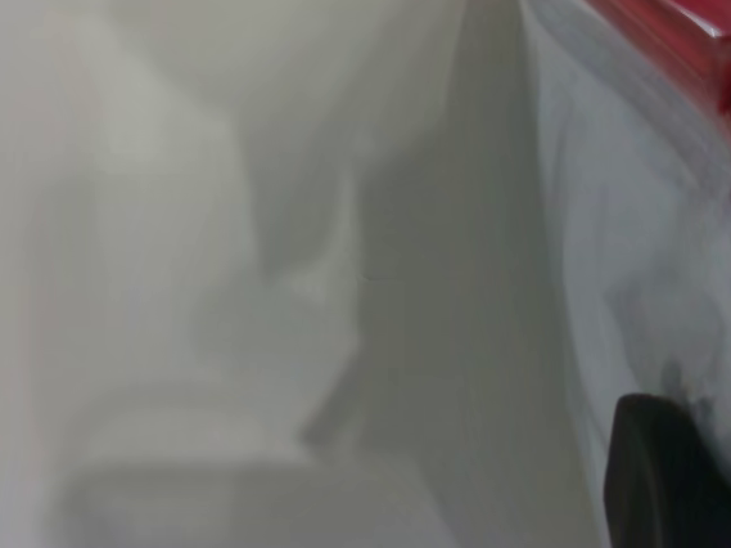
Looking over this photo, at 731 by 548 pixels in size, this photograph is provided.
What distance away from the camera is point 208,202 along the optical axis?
0.801ft

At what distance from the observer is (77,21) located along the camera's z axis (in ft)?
0.826

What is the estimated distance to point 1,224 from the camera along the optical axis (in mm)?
230

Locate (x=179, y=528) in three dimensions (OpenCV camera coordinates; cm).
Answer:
(-5.1, 6.9, 21.7)

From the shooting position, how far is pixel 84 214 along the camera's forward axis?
0.236 meters

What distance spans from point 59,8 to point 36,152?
0.049m

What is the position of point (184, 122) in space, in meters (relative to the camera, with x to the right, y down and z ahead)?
(-0.057, -0.048, 0.250)

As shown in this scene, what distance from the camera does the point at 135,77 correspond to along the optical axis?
0.251 metres

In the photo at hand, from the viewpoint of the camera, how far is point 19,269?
22.8 cm

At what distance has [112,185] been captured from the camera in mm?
240

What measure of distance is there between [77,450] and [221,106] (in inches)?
4.44

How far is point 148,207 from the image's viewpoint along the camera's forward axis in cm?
24.0

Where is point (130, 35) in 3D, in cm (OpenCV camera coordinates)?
(-7.5, -7.6, 25.4)

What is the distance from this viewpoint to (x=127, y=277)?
0.765 feet

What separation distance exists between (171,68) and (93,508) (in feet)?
0.443

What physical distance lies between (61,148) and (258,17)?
78 mm

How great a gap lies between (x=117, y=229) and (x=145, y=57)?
0.191 ft

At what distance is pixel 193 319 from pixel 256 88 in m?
0.079
